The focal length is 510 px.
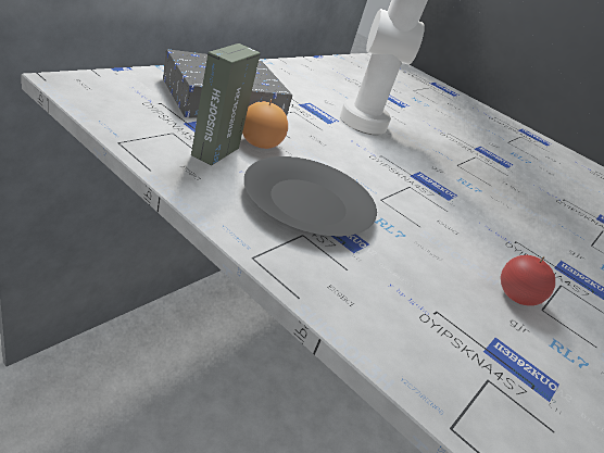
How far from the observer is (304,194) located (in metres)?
0.78

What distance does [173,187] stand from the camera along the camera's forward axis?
712 mm

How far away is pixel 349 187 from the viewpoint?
82.1 cm

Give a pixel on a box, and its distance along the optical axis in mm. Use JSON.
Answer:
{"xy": [224, 102], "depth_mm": 727}

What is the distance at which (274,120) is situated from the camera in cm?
83.0

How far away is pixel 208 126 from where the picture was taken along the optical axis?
755mm

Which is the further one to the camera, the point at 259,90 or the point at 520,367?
the point at 259,90

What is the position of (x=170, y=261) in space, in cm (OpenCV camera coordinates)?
(-43.5, 11.5, 168.9)

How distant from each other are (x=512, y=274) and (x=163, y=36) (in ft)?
3.06

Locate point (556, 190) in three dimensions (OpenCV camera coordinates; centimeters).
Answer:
(56.1, -7.9, 109.7)

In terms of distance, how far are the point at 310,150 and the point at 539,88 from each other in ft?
2.69

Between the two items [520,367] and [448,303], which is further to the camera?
[448,303]

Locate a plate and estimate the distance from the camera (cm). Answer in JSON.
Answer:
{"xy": [310, 196], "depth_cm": 78.6}

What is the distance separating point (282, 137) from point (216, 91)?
6.44 inches

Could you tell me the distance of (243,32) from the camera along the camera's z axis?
135.2 cm

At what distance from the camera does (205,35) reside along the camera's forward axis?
126.7 cm

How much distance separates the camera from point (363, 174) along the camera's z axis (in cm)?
90.4

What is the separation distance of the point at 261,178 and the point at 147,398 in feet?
3.15
